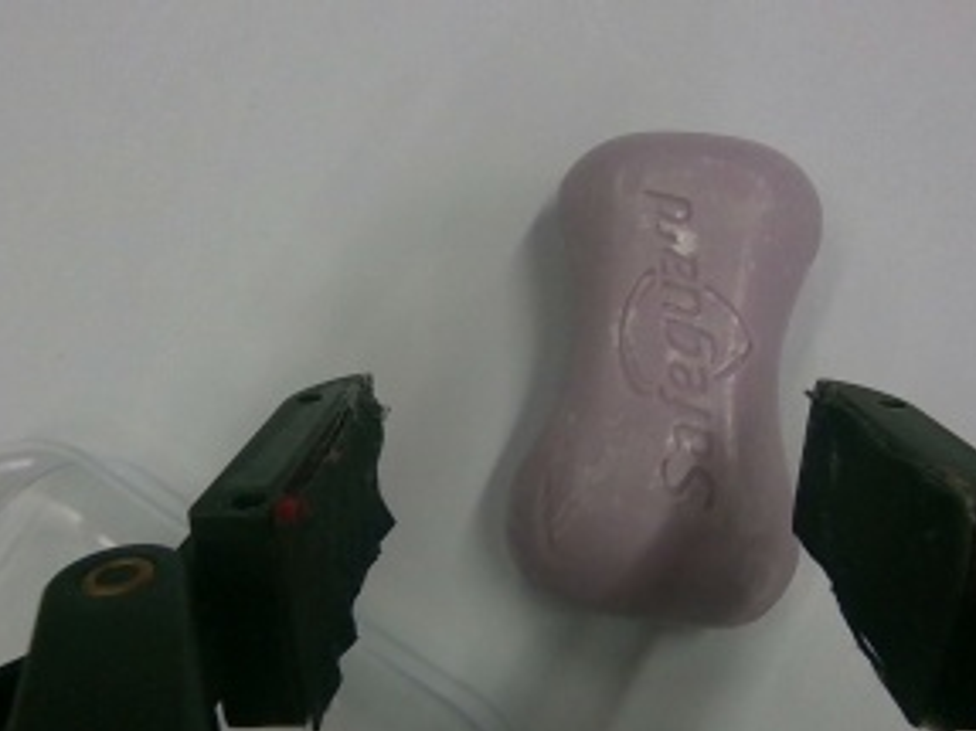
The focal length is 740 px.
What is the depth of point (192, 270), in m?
0.18
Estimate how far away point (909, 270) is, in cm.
15.9
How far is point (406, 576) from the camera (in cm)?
15.4
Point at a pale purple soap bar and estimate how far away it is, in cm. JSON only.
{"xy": [651, 535], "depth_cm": 12.1}
